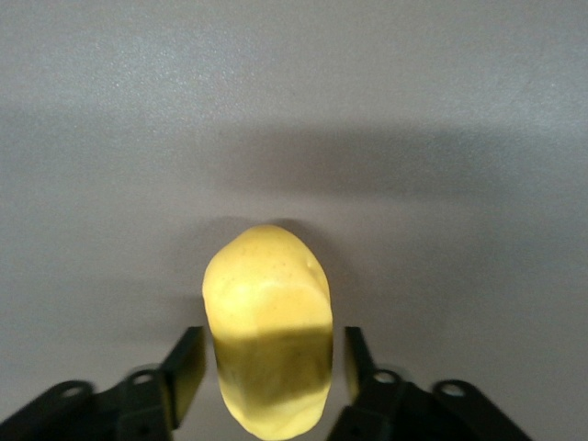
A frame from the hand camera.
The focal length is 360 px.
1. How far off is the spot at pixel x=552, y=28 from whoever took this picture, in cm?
14.4 centimetres
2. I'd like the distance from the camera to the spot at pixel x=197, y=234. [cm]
16.9 centimetres
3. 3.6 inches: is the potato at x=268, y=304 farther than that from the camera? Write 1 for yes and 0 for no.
1
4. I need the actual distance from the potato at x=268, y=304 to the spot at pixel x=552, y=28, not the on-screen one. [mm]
159 millimetres
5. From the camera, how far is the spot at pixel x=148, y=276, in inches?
6.9 inches
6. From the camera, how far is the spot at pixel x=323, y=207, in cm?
16.5 centimetres
